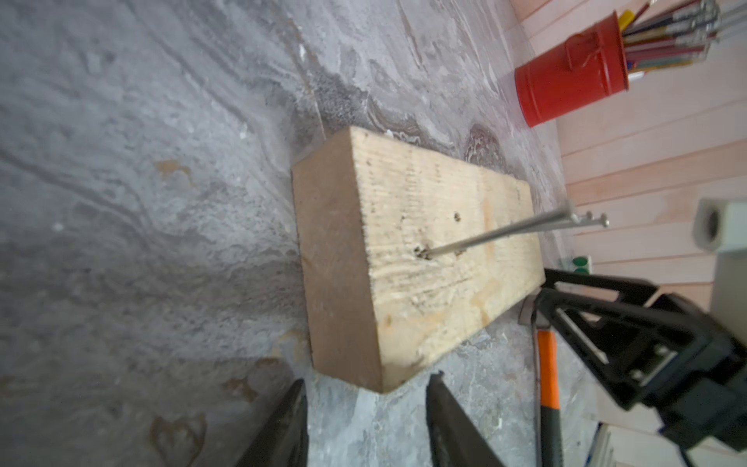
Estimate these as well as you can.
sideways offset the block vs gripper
right 6 mm
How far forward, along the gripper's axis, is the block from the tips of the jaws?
23 mm
